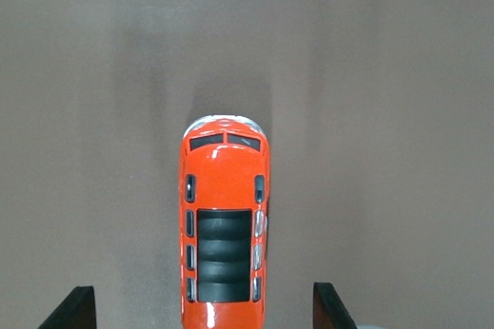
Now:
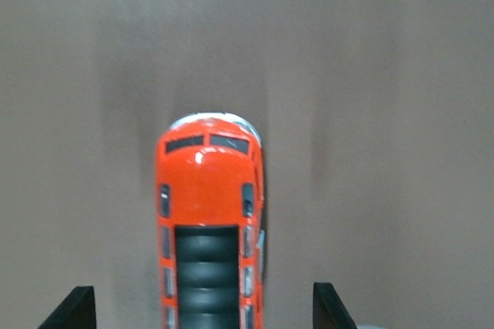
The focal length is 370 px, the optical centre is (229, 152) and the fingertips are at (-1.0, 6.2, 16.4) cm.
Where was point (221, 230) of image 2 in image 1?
[236, 214]
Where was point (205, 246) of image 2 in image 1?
[222, 227]
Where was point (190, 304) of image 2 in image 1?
[208, 275]
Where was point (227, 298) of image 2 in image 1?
[239, 270]
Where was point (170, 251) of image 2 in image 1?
[193, 230]
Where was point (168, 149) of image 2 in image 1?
[193, 146]
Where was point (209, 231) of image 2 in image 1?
[227, 214]
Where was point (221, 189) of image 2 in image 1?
[237, 180]
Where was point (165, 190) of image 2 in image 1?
[189, 180]
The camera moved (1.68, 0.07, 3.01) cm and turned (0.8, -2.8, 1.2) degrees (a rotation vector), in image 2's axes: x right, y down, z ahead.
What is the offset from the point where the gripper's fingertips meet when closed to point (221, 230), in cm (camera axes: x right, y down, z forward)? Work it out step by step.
In image 1: (236, 214)
Lens distortion: small
Corrected for the turn = (236, 214) rotated by (-0.8, 2.8, -1.2) degrees = (256, 219)
Disparity in x = 256 - 221 = 35 px
Pixels from centre = 256 - 229 = 27 px
Depth = (focal length · move right - pixels from centre · move ahead) / disparity = (370 · 1.68 - 27 · 3.01) / 35 = (621.6 - 81.27) / 35 = 540.33 / 35 = 15.4 cm
Right of the camera = (x - centre x) · depth / focal length = (221 - 229) · 15.4 / 370 = -0.3 cm
Down from the camera = (y - centre y) · depth / focal length = (230 - 152) · 15.4 / 370 = 3.2 cm
From the fingertips = (right, down, depth) - fingertips = (-0.3, 3.2, 15.4) - (-1.0, 6.2, 16.4) = (0.7, -3.0, -1.0) cm
Between the fingers? no
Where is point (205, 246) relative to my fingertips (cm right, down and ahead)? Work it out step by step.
In image 1: (222, 227)
Lens distortion: small
Corrected for the turn = (222, 227) rotated by (-0.8, 2.8, -1.2) degrees = (242, 232)
Disparity in x = 242 - 205 = 37 px
Pixels from centre = 242 - 229 = 13 px
Depth = (focal length · move right - pixels from centre · move ahead) / disparity = (370 · 1.68 - 13 · 3.01) / 37 = (621.6 - 39.13) / 37 = 582.47 / 37 = 15.7 cm
Right of the camera = (x - centre x) · depth / focal length = (205 - 229) · 15.7 / 370 = -1.0 cm
Down from the camera = (y - centre y) · depth / focal length = (246 - 152) · 15.7 / 370 = 4.0 cm
From the fingertips = (right, down, depth) - fingertips = (-1.0, 4.0, 15.7) - (-1.0, 6.2, 16.4) = (0.0, -2.2, -0.7) cm
Between the fingers? no
